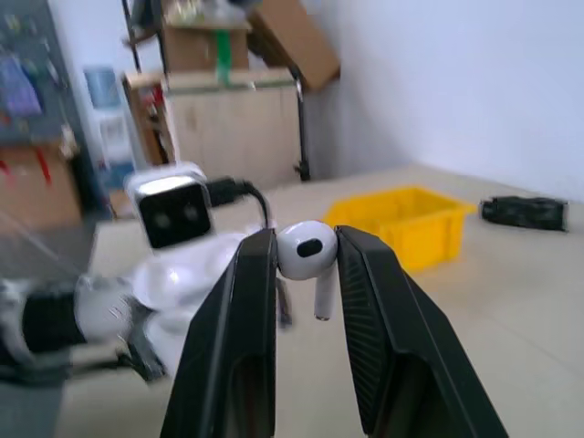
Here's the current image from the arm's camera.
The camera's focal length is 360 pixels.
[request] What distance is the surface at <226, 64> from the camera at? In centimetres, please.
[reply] Maybe 110.9 cm.
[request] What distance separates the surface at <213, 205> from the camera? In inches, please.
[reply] It's 9.8 in away.
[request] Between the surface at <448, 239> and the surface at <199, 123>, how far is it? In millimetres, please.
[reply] approx 854 mm
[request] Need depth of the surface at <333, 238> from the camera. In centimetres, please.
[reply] It's about 9.7 cm away.
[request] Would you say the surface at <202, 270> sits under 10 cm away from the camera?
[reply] No.
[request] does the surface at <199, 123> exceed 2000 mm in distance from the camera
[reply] No.
